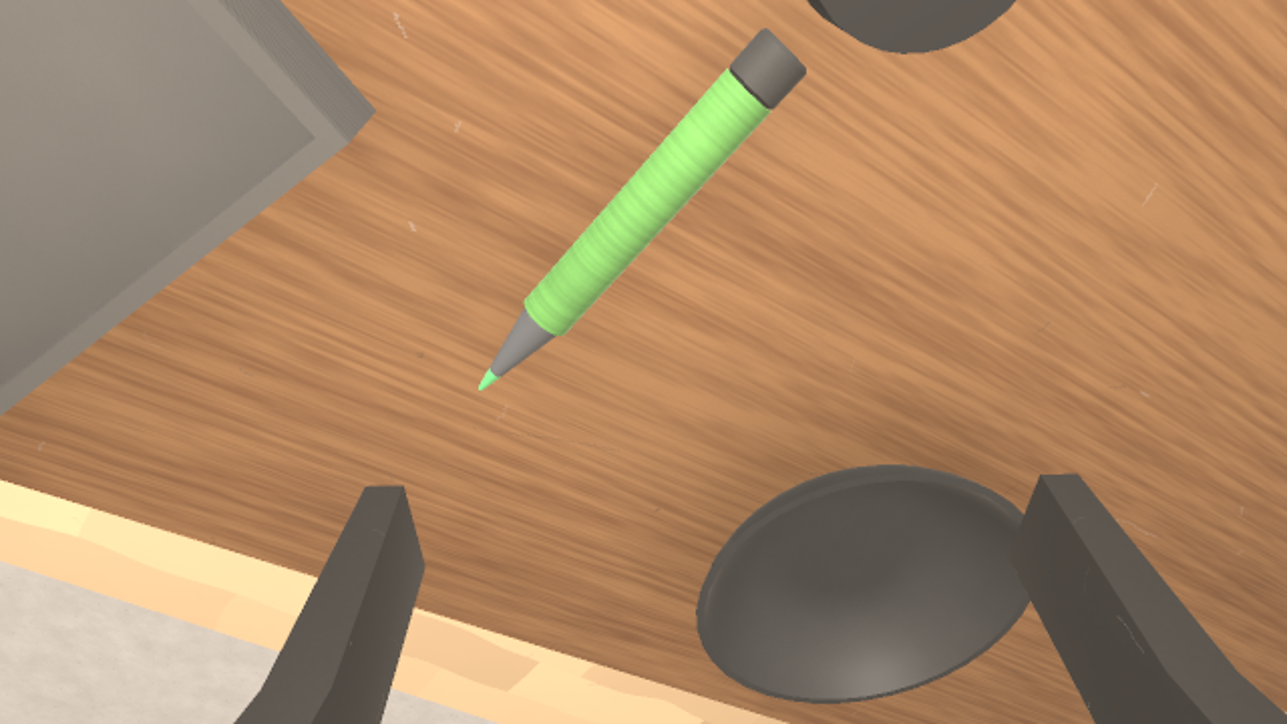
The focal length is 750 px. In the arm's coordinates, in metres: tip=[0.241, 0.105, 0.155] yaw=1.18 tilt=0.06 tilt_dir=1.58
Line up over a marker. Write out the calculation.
Marker: pixel (654, 196)
Where the gripper would land: (654, 207)
Offset right in the image ≈ 0.001 m
Offset up in the image ≈ 0.004 m
Image right, in the arm's axes = (cos(yaw), sin(yaw)) = (cos(1.18), sin(1.18)) = (0.381, 0.925)
Image up, in the arm's axes = (-sin(yaw), cos(yaw)) = (-0.925, 0.381)
Move = offset right · image right + offset up · image up = 0.001 · (0.381, 0.925) + 0.004 · (-0.925, 0.381) = (-0.003, 0.002) m
New position = tip + move = (0.241, 0.105) + (-0.003, 0.002) = (0.238, 0.107) m
Length of the move = √((-0.003)² + 0.002²) = 0.004 m
Lined up before moving (within 0.02 m)? 0.004 < 0.02, so yes
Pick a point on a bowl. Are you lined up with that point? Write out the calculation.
Bowl: pixel (863, 586)
Where the gripper would land: (654, 207)
Offset right in the image ≈ 0.084 m
Offset up in the image ≈ -0.167 m
Image right, in the arm's axes = (cos(yaw), sin(yaw)) = (cos(1.18), sin(1.18)) = (0.381, 0.925)
Image up, in the arm's axes = (-sin(yaw), cos(yaw)) = (-0.925, 0.381)
Move = offset right · image right + offset up · image up = 0.084 · (0.381, 0.925) + (-0.167) · (-0.925, 0.381) = (0.186, 0.014) m
New position = tip + move = (0.241, 0.105) + (0.186, 0.014) = (0.427, 0.119) m
Length of the move = √(0.186² + 0.014²) = 0.187 m
Lined up (within 0.02 m)? 0.187 ≥ 0.02, so no
